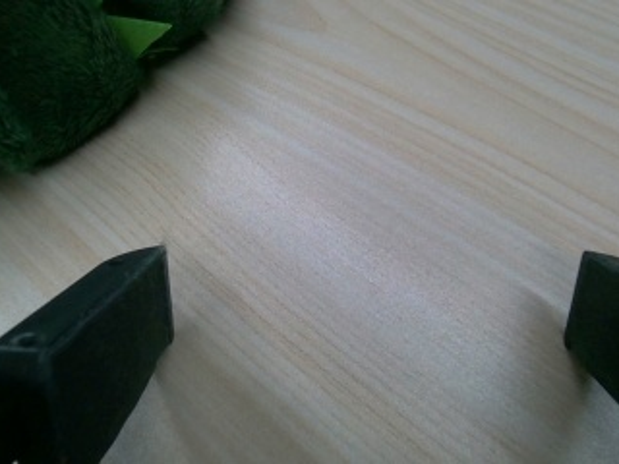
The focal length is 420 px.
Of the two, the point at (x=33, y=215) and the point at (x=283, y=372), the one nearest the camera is the point at (x=283, y=372).
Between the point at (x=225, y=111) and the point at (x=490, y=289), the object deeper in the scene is the point at (x=225, y=111).
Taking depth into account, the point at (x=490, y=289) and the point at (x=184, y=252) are 78 millimetres apart.
